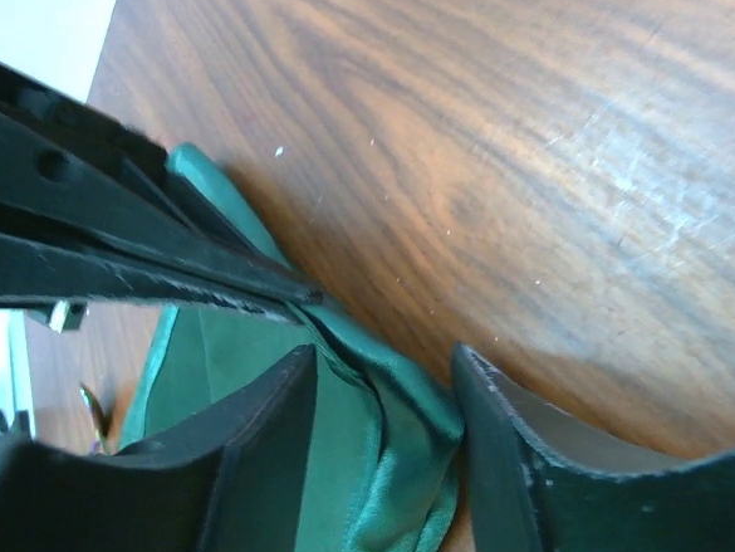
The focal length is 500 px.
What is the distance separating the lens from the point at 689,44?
119mm

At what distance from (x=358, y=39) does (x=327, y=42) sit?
0.02 meters

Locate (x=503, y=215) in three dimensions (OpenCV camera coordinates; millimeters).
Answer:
(42, -19, 152)

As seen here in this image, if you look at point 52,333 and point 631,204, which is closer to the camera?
point 631,204

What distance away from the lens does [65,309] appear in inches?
7.07

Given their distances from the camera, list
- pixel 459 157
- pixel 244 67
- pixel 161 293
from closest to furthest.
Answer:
pixel 161 293
pixel 459 157
pixel 244 67

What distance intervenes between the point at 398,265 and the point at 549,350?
6.6 centimetres

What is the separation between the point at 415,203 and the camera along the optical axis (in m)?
0.18

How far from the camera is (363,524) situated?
0.493ft

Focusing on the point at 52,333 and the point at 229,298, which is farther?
the point at 52,333

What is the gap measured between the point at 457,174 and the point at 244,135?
0.16m

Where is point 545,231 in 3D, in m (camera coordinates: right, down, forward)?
(0.051, -0.013, 0.141)

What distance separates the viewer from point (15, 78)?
0.488 feet

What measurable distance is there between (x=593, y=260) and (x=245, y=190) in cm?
19.5

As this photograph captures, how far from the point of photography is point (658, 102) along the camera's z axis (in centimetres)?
12.2

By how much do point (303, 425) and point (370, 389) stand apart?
0.04 metres

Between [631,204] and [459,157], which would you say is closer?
[631,204]

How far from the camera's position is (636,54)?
0.419ft

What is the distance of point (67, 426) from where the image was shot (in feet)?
1.59

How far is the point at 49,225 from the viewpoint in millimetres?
131

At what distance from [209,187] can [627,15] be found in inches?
7.57

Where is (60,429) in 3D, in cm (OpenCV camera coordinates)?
(-30.9, 15.5, 50.0)

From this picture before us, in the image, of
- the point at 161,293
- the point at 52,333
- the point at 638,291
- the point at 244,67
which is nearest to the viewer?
the point at 638,291
